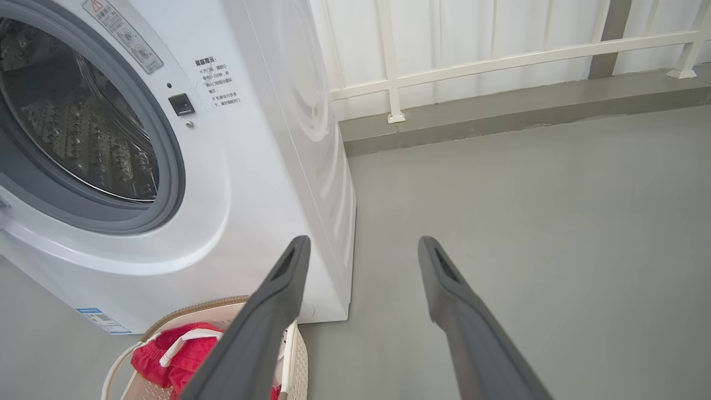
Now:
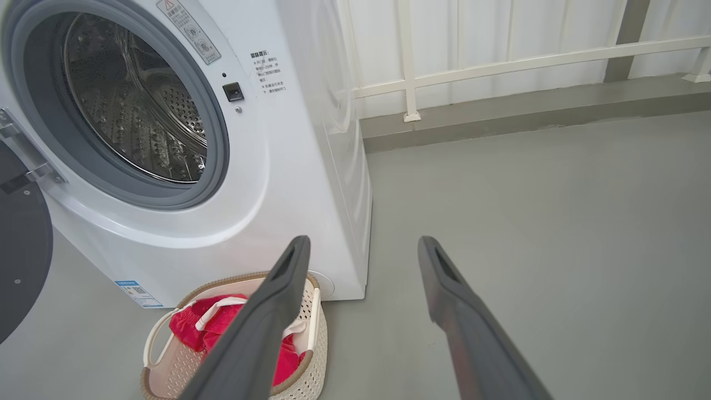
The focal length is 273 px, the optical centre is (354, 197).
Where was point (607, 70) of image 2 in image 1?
[591, 67]
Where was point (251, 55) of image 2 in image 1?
[196, 63]
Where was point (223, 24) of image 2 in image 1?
[159, 26]
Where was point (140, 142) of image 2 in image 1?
[100, 155]
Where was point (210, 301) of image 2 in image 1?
[176, 332]
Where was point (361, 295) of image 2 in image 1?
[344, 316]
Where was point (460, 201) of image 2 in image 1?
[447, 208]
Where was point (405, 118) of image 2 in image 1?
[389, 119]
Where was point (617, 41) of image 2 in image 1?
[602, 38]
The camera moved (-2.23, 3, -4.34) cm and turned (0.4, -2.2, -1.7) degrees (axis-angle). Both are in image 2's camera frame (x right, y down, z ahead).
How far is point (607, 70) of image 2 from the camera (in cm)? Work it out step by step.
Same point in image 1: (591, 67)
Lens distortion: too large to triangulate
Estimated depth ≈ 110.9 cm
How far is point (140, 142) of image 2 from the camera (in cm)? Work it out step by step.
Same point in image 1: (100, 155)
Lens distortion: too large to triangulate
Estimated depth ≈ 59.2 cm
